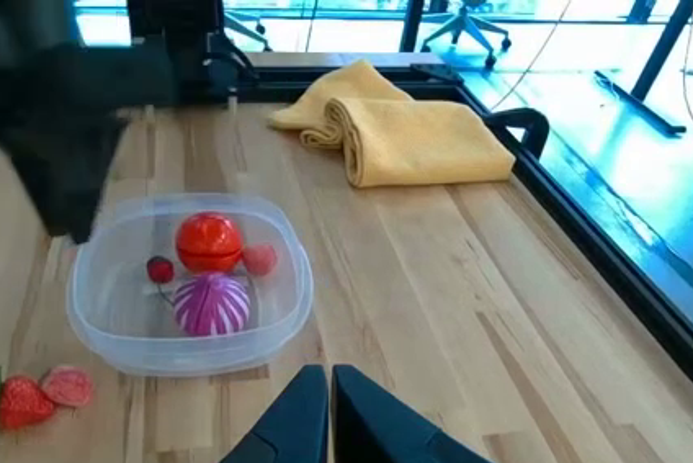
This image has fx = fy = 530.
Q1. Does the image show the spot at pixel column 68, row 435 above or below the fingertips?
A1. In the image, the spot at pixel column 68, row 435 is below the fingertips.

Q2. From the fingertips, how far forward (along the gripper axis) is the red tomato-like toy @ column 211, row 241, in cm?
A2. Around 31.6 centimetres to go.

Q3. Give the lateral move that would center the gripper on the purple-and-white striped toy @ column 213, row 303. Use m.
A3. My estimate is 0.062 metres left.

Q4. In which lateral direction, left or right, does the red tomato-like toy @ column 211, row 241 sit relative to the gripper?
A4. Going by the photo, left.

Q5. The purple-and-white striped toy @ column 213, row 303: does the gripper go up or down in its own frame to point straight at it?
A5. You'd move down.

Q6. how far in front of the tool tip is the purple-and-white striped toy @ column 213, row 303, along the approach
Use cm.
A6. 26.6 centimetres from the fingertips.

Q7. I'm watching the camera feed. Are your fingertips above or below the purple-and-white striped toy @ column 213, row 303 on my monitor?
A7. The fingertips appear below the purple-and-white striped toy @ column 213, row 303 in the picture.

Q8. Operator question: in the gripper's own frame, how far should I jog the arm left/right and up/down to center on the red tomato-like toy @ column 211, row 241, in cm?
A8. Move the gripper 6.8 centimetres left and 5.2 centimetres down.

